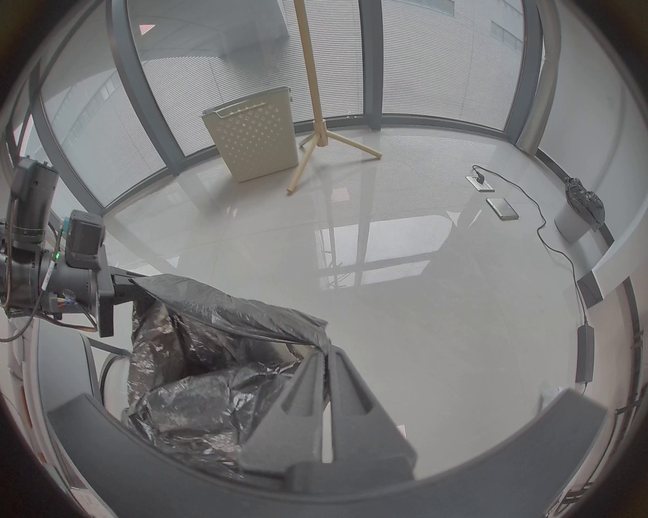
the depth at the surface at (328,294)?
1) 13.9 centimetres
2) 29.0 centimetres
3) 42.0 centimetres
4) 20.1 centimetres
3
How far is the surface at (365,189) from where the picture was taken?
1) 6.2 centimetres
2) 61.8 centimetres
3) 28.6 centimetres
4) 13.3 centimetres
2
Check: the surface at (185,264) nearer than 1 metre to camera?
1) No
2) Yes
2
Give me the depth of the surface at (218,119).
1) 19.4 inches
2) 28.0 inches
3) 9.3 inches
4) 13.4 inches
1
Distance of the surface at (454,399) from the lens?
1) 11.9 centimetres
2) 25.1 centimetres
2
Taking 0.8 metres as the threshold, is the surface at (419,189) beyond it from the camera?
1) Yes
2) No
2
